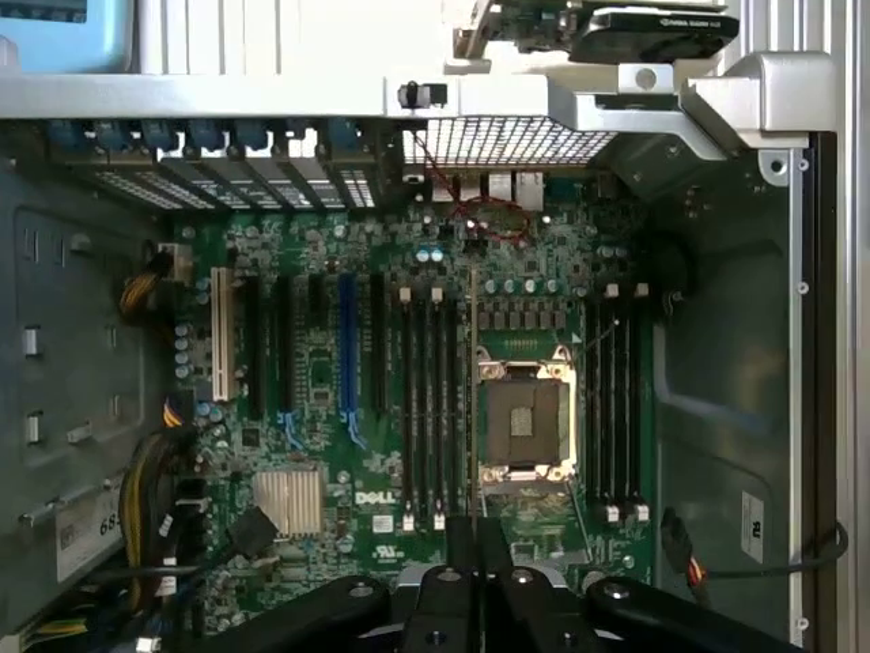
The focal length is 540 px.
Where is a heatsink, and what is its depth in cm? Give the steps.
Location: (288, 499)
Endpoints: (254, 500), (321, 500)
Size in the image = 321 − 254 = 67 px
Physical size ≈ 4.4 cm
Depth = focal length × physical size / size in the image = 540 × 4.4 / 67 = 35.5 cm
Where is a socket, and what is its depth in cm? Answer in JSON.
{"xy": [524, 425], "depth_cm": 36.8}
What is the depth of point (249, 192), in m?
0.312
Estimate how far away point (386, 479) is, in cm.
36.7
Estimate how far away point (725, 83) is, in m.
0.220
